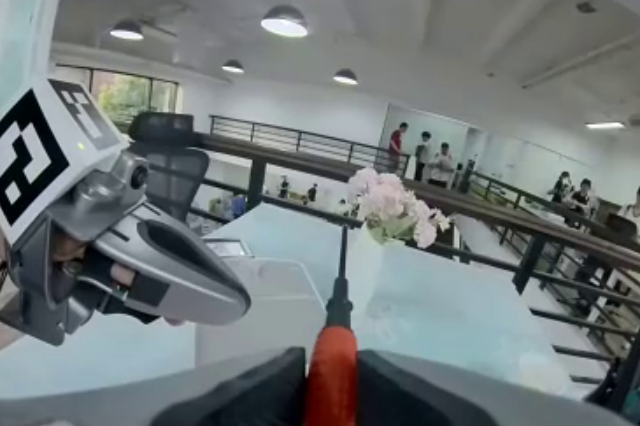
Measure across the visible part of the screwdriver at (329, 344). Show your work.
Real span ≈ 1.9 cm
Endpoints: (314, 344), (356, 345)
Span in pixels = √((356 - 314)² + (345 - 344)²) = 42 px
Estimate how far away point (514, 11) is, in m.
2.58
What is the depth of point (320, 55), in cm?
489.9
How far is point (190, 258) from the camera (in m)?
0.18
